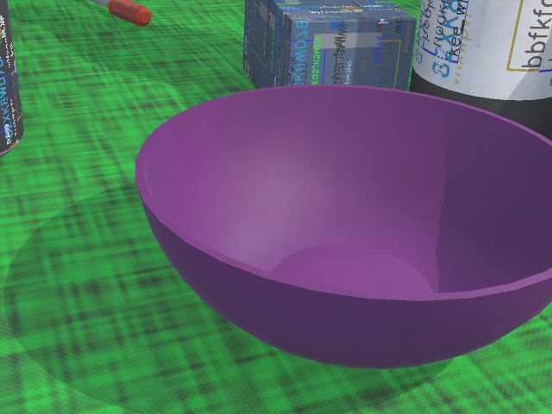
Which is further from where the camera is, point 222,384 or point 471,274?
point 471,274

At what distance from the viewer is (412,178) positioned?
341 mm

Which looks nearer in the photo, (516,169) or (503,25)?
(516,169)

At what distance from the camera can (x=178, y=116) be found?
30.3 centimetres

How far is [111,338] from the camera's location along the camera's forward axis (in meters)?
0.273

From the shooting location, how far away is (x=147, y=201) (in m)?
0.240

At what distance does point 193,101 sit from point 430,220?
0.676 feet

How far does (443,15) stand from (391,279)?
0.163 m

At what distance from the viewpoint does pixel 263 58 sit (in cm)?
47.4

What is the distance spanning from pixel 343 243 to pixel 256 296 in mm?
122

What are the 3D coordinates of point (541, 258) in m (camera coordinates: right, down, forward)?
(0.099, 0.019, 0.278)

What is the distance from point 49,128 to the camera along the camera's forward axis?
0.431 metres

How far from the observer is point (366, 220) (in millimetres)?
339

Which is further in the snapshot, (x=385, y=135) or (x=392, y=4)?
(x=392, y=4)

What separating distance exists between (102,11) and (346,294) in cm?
52.1

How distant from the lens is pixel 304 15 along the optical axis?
0.418 m

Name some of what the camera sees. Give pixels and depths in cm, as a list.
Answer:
- bowl (354, 220): 33.9 cm

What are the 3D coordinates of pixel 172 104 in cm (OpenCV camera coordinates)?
(-6.6, -6.5, 47.3)
